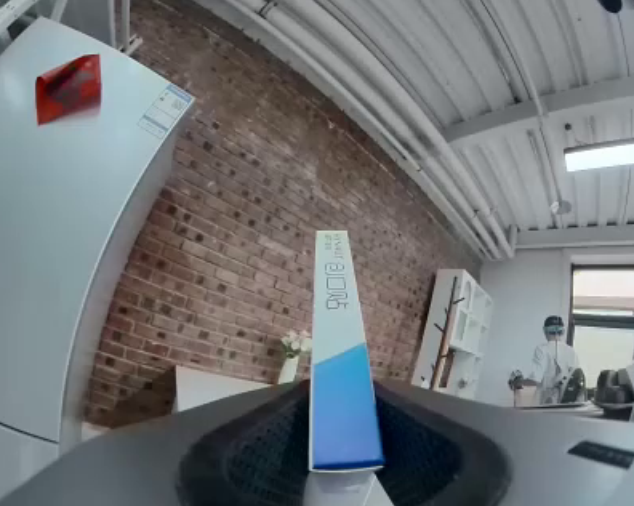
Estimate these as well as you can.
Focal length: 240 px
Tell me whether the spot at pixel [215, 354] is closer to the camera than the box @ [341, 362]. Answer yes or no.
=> no
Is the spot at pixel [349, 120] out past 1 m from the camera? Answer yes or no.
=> yes
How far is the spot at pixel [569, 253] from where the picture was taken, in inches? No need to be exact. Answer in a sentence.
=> The distance from the camera to the spot at pixel [569, 253] is 81 in.
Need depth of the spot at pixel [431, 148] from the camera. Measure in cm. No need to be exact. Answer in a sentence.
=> The spot at pixel [431, 148] appears at a camera distance of 169 cm.
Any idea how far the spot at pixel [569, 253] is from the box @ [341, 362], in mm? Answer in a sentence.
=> The real-world distance between the spot at pixel [569, 253] and the box @ [341, 362] is approximately 3570 mm.
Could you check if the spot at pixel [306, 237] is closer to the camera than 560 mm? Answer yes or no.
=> no
